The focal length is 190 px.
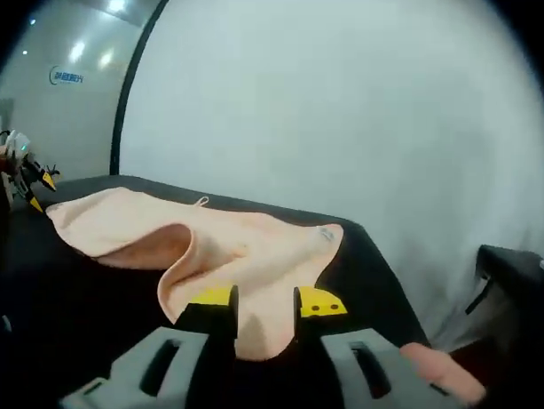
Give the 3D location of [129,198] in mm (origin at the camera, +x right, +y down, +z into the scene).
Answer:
(-363, -13, 375)

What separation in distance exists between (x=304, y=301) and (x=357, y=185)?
20.17 inches

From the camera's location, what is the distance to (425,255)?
486 mm

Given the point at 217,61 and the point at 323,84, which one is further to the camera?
the point at 217,61

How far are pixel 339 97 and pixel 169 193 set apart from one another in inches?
24.93

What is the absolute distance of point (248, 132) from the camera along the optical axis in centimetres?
58.6

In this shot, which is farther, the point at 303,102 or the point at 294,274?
the point at 303,102

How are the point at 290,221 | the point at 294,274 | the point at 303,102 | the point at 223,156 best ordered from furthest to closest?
the point at 223,156 → the point at 303,102 → the point at 290,221 → the point at 294,274

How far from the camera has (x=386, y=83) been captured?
0.428 metres

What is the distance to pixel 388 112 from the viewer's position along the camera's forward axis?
1.481ft

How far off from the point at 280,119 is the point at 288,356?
23.16 inches

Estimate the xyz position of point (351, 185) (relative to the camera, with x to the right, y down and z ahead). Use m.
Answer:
(0.243, -0.057, 0.531)

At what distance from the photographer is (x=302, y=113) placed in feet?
1.738

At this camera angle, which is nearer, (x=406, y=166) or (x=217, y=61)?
(x=406, y=166)

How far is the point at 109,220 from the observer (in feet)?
0.821

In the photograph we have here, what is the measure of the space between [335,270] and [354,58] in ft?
2.101

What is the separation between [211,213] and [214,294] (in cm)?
26.6

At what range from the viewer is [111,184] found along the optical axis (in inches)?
21.17

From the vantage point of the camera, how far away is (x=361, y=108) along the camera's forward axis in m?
0.475

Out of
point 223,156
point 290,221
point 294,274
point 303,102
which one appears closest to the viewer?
point 294,274

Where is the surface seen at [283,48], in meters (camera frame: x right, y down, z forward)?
(0.043, -0.549, 0.490)

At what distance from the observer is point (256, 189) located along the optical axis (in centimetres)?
61.8

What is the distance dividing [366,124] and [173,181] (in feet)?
2.489
